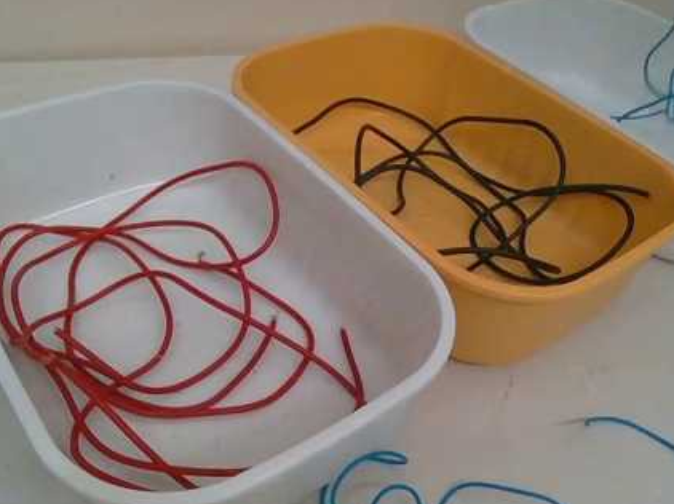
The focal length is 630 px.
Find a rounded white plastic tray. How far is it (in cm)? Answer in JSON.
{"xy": [67, 158], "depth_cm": 34.0}
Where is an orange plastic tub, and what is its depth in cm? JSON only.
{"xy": [416, 69], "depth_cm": 42.5}
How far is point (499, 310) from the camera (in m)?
0.265
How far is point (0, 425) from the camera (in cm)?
27.0
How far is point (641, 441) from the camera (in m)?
0.291
